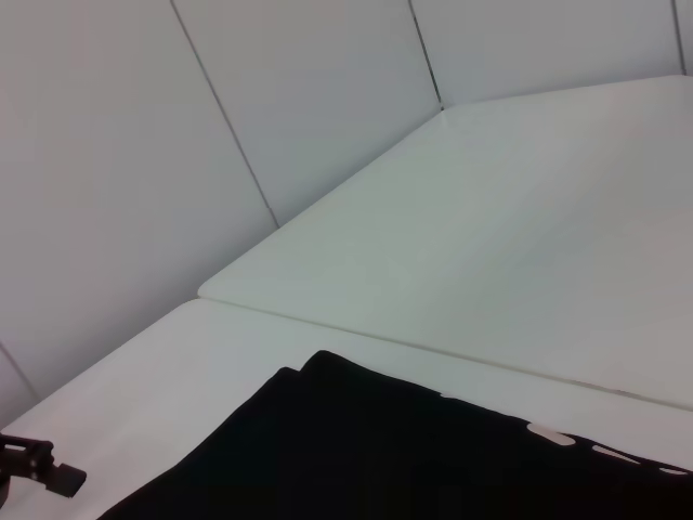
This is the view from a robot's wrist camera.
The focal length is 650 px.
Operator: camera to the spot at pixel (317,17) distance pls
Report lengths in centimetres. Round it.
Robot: That's 97 cm.
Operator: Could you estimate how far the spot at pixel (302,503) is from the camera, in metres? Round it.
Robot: Depth: 0.44 m.
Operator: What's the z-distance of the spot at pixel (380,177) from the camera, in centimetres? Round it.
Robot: Its depth is about 98 cm.
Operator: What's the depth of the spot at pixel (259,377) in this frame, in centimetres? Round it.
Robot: That's 61 cm.
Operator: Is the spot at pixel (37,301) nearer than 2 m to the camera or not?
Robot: Yes.
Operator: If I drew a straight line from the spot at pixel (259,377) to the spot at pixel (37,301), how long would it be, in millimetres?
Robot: roughly 340 mm
